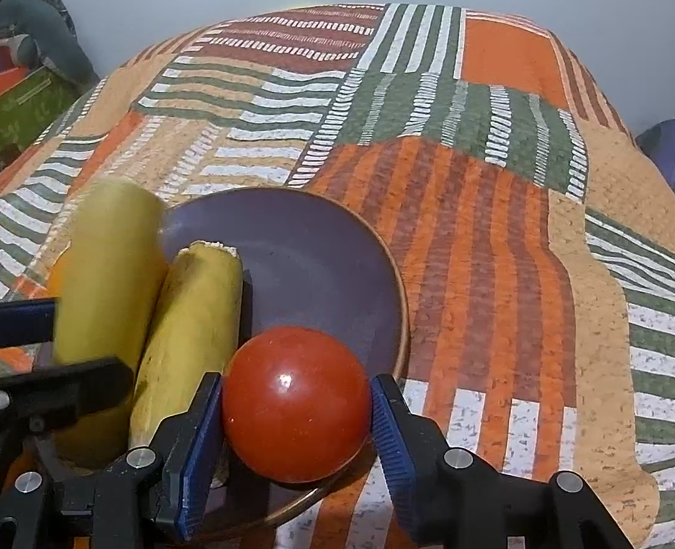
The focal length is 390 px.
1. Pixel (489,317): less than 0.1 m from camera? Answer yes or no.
no
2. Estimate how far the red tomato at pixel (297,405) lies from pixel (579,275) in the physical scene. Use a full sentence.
The direct distance between pixel (579,275) and the red tomato at pixel (297,405) works out to 0.167 m.
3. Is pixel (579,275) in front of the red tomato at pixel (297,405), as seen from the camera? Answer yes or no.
no
